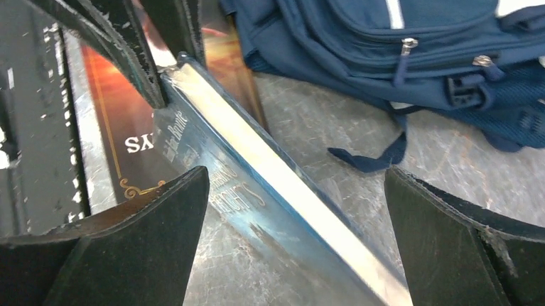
The horizontal offset in the image from the tool tip to the book at column 266, row 199 is 0.015 m left.
The camera is separated from the book at column 266, row 199 by 0.155 m.
